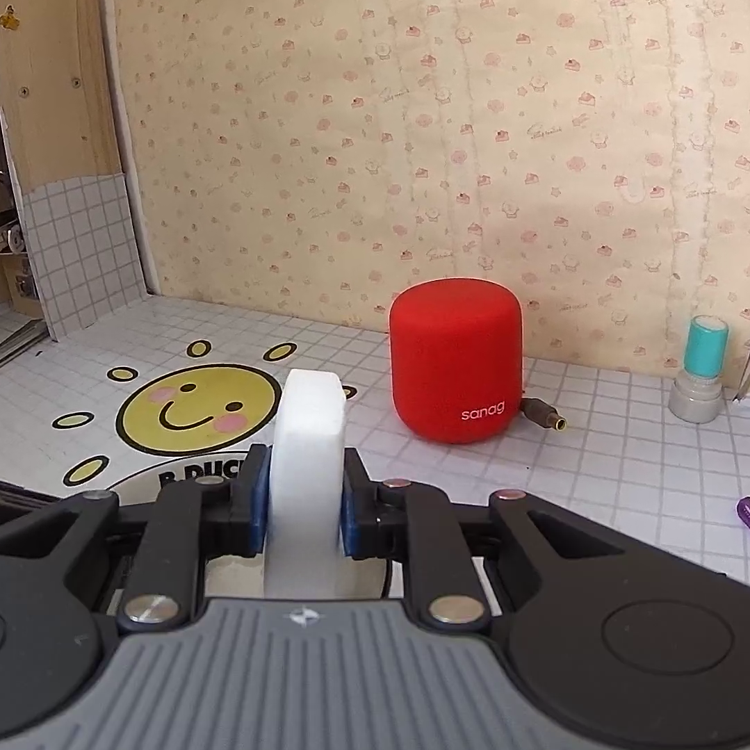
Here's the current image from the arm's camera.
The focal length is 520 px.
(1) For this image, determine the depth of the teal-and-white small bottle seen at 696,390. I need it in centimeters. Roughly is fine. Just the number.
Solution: 26
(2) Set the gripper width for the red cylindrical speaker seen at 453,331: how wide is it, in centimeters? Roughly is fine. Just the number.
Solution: 8
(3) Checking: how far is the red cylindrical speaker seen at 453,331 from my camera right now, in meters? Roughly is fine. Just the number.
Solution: 0.26
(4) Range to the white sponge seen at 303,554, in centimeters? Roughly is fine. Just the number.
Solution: 10
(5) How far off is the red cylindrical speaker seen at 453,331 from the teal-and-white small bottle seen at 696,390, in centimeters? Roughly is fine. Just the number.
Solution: 17
